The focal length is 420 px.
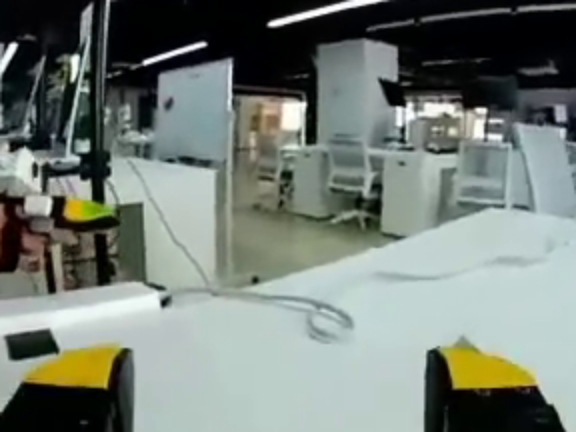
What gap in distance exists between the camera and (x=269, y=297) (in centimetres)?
50.1

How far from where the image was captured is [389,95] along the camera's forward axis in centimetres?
480.6

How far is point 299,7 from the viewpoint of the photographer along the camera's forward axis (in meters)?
4.690

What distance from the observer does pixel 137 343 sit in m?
0.377

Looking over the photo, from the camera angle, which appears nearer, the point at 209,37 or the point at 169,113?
the point at 169,113

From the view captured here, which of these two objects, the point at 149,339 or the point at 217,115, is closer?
the point at 149,339

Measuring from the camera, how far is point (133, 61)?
16.200ft

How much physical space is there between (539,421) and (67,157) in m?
0.875

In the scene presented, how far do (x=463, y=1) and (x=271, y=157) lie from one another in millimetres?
3161

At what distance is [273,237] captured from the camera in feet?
12.457

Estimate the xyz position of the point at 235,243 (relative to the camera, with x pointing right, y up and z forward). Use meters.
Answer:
(-0.446, -0.232, 3.538)

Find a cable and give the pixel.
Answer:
[317,309]

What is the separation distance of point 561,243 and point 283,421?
69.7 cm

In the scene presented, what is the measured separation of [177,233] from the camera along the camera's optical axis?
2.010 metres

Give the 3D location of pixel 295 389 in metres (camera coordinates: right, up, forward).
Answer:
(0.006, -0.141, 0.321)

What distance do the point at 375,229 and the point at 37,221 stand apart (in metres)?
3.810

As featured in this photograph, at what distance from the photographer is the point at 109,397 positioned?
0.084 m

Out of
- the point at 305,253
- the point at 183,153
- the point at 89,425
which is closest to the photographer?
the point at 89,425
